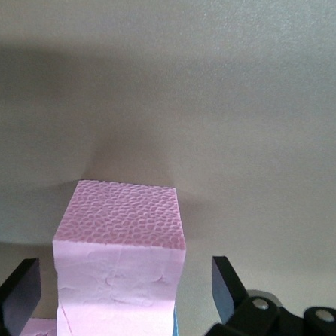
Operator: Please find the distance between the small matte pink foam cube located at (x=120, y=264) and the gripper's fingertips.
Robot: The gap is 3.6 cm.
